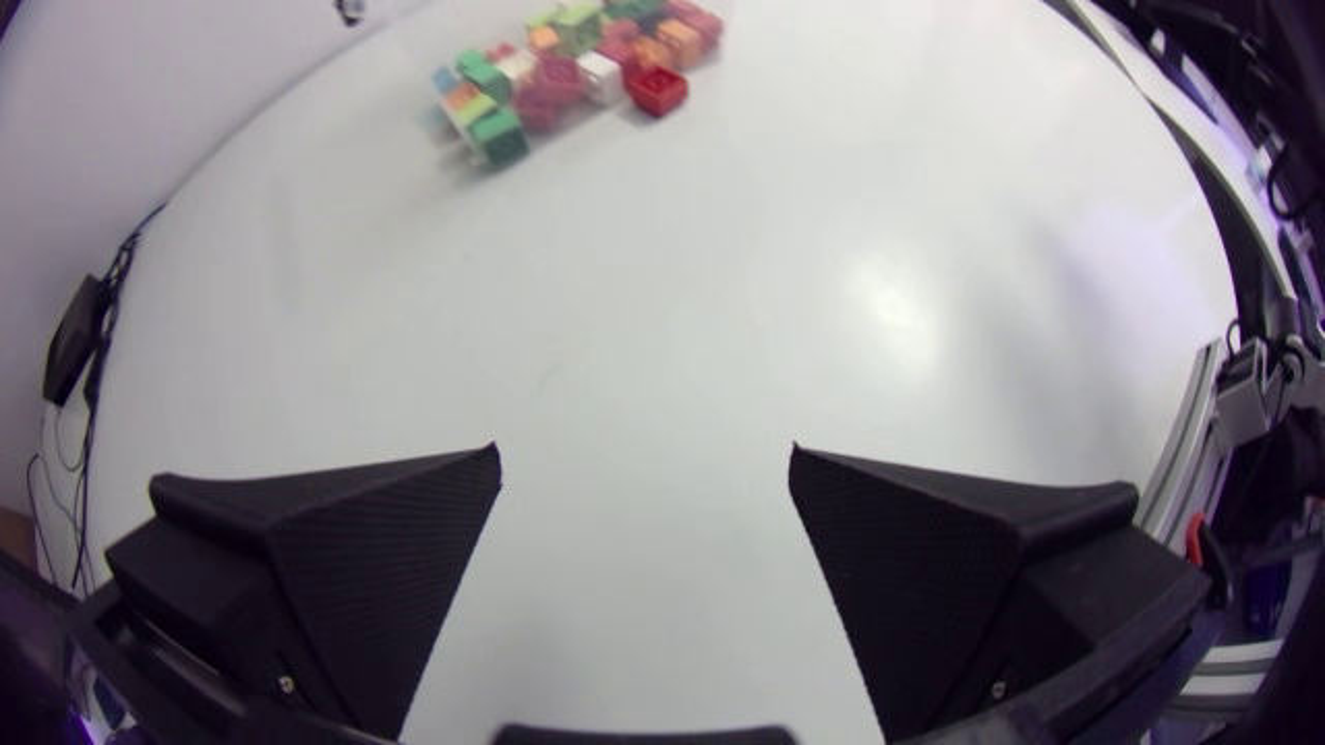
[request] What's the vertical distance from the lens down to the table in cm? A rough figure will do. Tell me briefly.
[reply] The camera is at 24cm.
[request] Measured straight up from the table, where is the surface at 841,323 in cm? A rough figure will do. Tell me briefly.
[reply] It's 0cm up.
